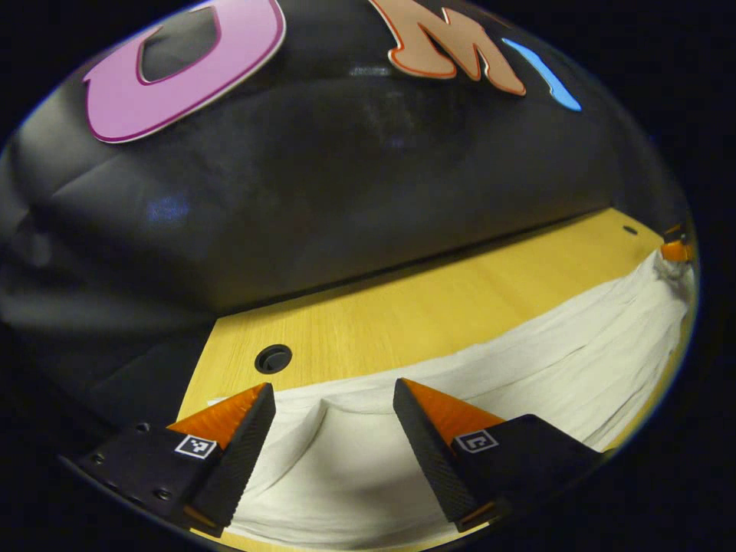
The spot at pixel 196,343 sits 329 millimetres from the camera.
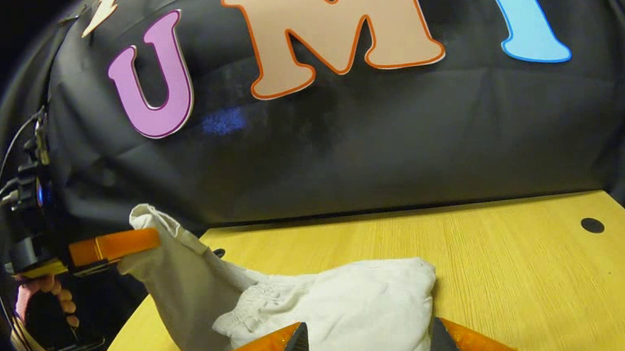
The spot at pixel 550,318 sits 176 millimetres from the camera.
